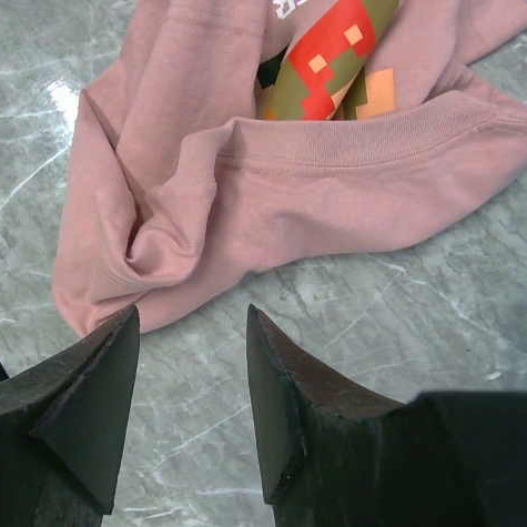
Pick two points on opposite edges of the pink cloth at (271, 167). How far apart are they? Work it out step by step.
True size ≈ 25.2 cm
Edge pixels: (69, 167), (524, 167)
Size in the image = 524 − 69 = 455 px
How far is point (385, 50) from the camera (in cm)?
21.6
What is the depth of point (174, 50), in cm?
21.8
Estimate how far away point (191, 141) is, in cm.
21.1
